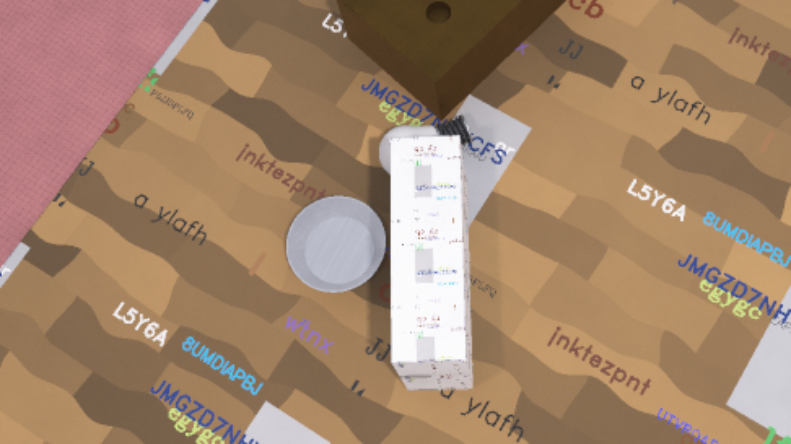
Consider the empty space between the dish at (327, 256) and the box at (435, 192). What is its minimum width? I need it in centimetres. 1.5 cm
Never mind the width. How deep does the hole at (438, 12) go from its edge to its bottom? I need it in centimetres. 1.2 cm
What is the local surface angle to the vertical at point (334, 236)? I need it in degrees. 90°
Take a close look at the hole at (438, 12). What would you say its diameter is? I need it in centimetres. 2.1 cm
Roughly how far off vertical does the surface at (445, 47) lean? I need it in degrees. 90°
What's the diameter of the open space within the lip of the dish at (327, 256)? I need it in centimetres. 7.8 cm
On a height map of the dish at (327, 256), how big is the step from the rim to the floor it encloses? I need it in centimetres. 1.9 cm
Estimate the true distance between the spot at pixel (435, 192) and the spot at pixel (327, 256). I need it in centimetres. 15.6 cm
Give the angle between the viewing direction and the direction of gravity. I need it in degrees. 19°
